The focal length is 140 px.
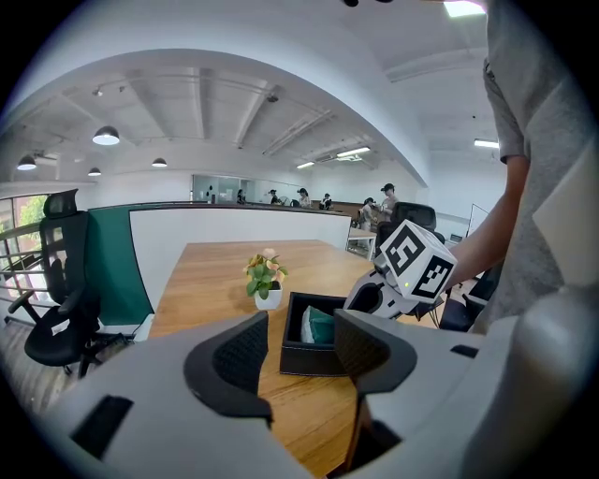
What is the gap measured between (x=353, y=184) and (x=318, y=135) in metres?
2.109

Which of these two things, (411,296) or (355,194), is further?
(355,194)

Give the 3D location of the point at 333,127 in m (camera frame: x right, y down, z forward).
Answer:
(0.962, -3.115, 3.248)

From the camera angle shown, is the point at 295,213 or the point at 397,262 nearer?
the point at 397,262

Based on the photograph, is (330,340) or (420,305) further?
(330,340)

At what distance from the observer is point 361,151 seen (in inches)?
133.41

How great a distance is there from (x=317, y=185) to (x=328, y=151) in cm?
146.9

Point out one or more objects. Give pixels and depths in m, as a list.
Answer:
- box (305,360): 0.174 m

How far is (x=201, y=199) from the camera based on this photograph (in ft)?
14.775

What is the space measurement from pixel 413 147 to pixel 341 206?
314.7 cm

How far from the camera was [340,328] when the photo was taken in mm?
93

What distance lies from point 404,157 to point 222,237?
289.6 cm

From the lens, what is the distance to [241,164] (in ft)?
15.575

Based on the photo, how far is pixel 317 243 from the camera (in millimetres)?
1079

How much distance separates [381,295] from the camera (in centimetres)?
19.1

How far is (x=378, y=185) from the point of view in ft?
13.423

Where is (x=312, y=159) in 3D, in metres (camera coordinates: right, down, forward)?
(0.520, -3.159, 5.079)

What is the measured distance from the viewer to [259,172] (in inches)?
202.96
